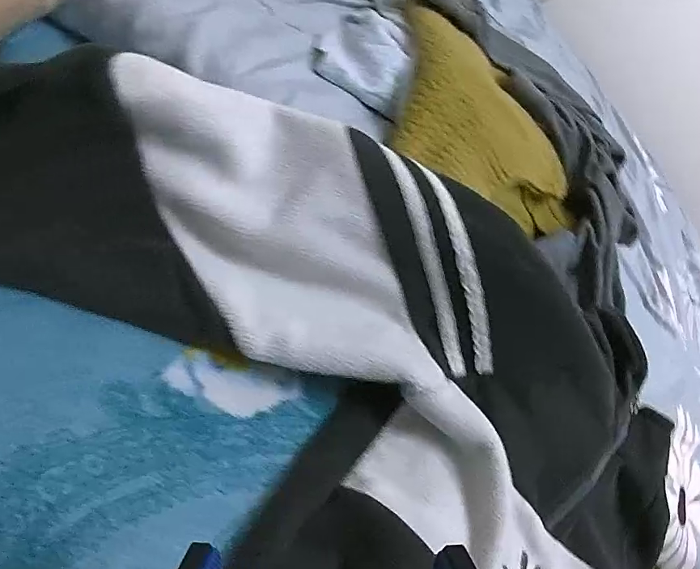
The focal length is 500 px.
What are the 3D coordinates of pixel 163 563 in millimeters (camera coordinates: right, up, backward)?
(-85, -122, -186)

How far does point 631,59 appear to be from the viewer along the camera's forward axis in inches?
49.70

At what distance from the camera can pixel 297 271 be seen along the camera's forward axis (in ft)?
0.896

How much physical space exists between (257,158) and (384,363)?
0.132 m

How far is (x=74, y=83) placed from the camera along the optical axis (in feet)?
0.656

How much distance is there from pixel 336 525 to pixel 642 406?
302mm

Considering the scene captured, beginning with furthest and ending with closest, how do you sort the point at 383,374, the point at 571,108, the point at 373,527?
the point at 571,108
the point at 383,374
the point at 373,527

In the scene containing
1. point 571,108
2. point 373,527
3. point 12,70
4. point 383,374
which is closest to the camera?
point 12,70

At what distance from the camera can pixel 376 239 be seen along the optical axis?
27.7cm

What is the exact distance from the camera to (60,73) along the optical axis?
19.1 centimetres

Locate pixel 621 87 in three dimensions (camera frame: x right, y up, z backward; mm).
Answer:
(843, 683, -1339)

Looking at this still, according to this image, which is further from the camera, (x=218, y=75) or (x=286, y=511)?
(x=218, y=75)

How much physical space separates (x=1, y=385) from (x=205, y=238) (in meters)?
0.130

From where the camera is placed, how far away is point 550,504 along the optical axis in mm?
337

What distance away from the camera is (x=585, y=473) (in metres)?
0.339

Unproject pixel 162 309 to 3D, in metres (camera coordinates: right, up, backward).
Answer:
(-0.094, -0.010, -0.240)

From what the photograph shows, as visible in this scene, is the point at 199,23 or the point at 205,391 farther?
the point at 199,23

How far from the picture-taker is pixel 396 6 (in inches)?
17.17

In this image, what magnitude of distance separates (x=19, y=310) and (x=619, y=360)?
396 mm

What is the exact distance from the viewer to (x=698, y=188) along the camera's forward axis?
1394mm

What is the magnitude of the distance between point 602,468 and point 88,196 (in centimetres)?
40.6

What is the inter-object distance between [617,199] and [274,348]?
37.9cm

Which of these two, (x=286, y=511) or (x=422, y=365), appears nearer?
(x=286, y=511)
